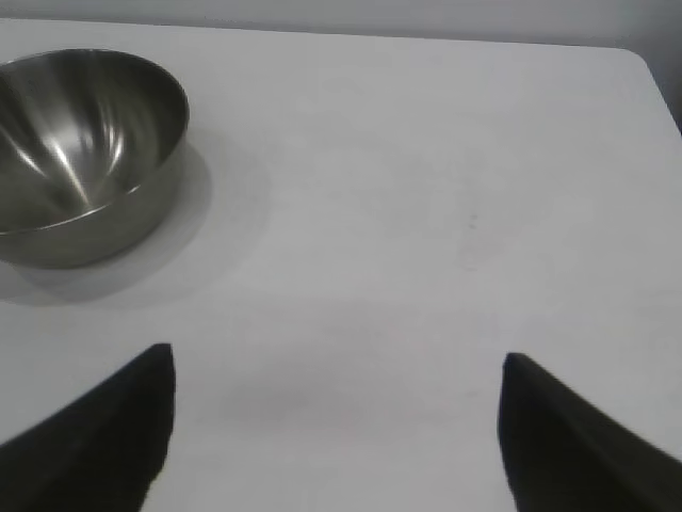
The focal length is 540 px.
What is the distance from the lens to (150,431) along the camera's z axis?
0.354ft

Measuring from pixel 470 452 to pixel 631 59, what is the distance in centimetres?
46.9

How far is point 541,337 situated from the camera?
14.50 inches

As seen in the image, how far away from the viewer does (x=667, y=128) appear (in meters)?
0.505

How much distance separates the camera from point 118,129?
18.05 inches

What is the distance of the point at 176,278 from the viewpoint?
1.325 feet

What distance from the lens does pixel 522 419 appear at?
4.32 inches

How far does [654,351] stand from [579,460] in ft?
1.049

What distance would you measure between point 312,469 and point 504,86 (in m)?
0.414

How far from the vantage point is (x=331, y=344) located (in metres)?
0.367

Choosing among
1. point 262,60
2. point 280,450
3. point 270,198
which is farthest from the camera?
point 262,60

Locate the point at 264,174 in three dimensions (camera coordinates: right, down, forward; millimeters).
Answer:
(-69, -61, 476)

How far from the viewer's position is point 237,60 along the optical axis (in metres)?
0.591

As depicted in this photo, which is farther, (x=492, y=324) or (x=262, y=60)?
(x=262, y=60)

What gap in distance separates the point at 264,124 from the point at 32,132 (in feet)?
0.633

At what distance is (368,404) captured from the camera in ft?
1.114

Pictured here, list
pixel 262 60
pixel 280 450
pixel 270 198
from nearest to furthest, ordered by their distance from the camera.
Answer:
pixel 280 450, pixel 270 198, pixel 262 60

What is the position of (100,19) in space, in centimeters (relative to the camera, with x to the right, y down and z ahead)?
(-31.8, -29.3, 72.1)

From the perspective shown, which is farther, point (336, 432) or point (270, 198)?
point (270, 198)

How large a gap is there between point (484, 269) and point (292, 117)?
0.781 ft

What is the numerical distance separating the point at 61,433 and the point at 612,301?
15.02 inches

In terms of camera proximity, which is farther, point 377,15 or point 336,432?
point 377,15

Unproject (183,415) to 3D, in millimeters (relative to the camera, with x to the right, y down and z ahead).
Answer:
(-96, 102, 327)
